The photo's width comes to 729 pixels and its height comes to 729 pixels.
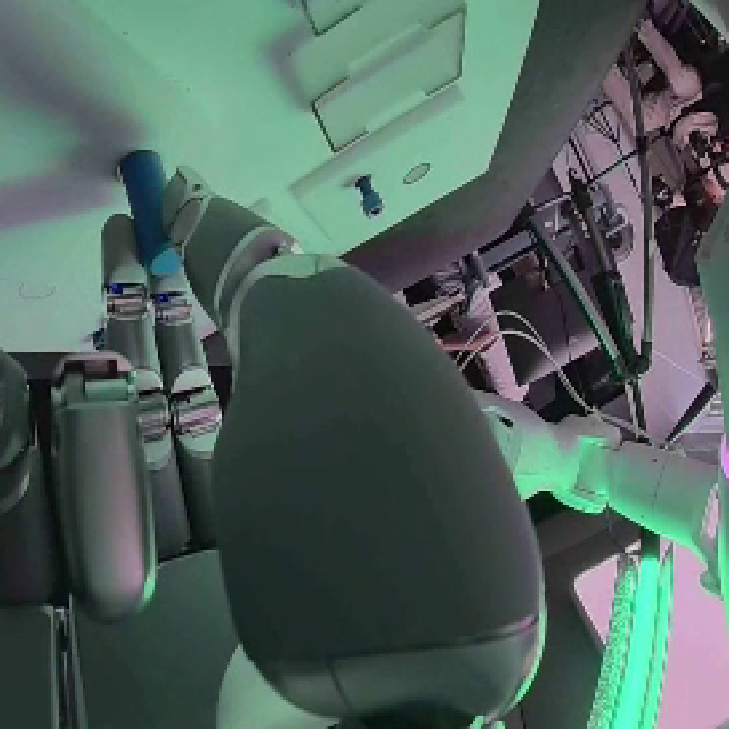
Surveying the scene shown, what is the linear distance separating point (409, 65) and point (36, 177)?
154mm

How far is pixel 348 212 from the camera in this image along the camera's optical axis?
0.872ft

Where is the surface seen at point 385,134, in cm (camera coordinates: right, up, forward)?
(1.7, 10.4, 19.3)

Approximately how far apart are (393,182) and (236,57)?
0.162m

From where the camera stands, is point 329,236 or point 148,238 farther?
point 329,236

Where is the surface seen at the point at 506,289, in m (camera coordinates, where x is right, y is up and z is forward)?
(0.640, 0.252, 1.583)

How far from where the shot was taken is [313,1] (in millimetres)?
88

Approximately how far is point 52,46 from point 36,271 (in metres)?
0.119

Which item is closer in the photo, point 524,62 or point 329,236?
point 524,62

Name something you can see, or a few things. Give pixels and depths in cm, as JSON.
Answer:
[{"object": "small blue peg", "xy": [145, 201], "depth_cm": 10.4}]

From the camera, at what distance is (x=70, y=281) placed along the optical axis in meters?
0.159

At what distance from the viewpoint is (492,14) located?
0.474 feet

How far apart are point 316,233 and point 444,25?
17.4 cm

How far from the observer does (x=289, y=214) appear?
0.228 m

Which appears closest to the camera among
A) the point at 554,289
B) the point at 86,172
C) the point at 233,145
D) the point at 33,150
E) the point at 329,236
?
the point at 33,150

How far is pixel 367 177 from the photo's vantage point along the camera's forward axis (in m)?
0.222

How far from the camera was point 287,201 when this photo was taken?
213 millimetres

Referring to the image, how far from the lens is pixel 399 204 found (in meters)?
0.301
